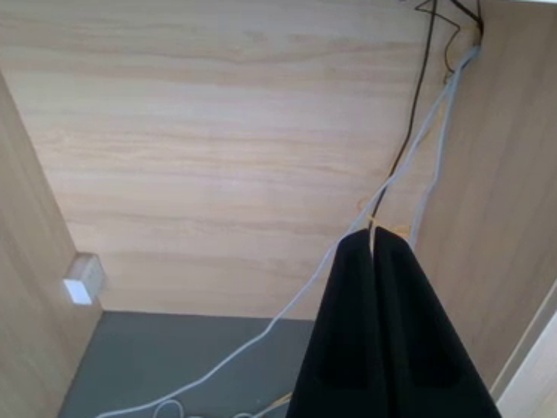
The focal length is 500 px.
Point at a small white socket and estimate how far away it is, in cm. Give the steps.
Position in the image: (81, 278)
Endpoints: (83, 253), (83, 305)
Span in the image = 305 - 253 = 52 px
Real span ≈ 10.7 cm
Depth = focal length × real span / span in the image = 500 × 10.7 / 52 = 102.9 cm
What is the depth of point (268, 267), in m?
1.069
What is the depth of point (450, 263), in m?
0.741
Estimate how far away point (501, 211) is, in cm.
56.4
